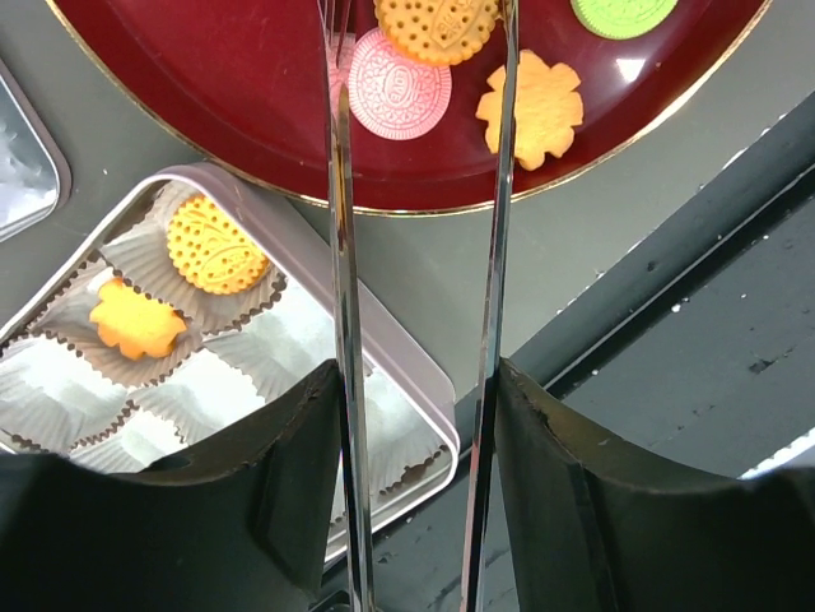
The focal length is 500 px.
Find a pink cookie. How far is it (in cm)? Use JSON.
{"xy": [397, 94], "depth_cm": 20.9}
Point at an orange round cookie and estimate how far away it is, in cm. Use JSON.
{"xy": [219, 260], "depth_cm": 23.2}
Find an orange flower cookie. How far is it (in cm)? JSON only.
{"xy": [136, 324], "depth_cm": 24.2}
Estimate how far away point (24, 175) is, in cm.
23.4
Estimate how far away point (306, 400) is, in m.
0.110
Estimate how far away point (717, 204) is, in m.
0.250
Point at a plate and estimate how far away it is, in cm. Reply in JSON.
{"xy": [224, 70], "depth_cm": 21.2}
